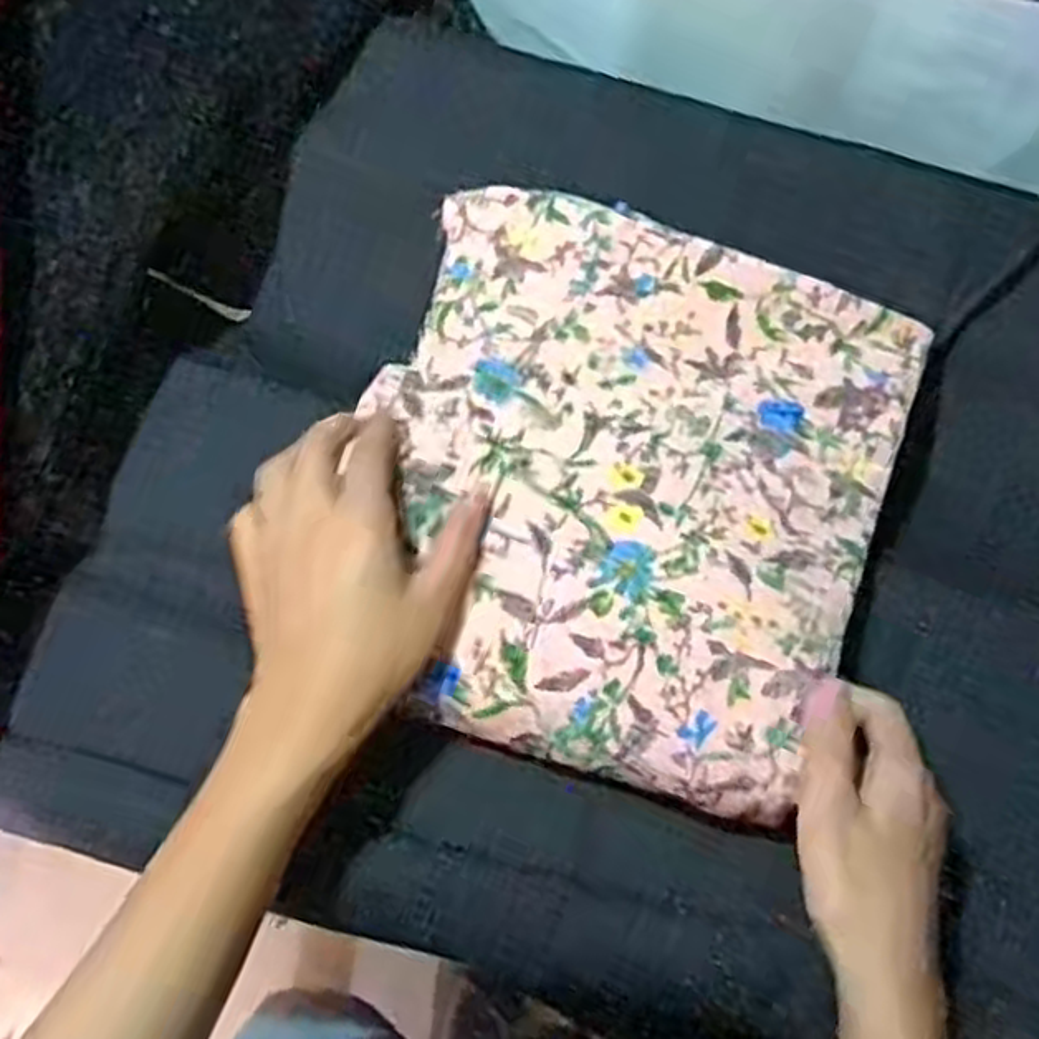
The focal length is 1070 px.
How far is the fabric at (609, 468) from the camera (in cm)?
49.1
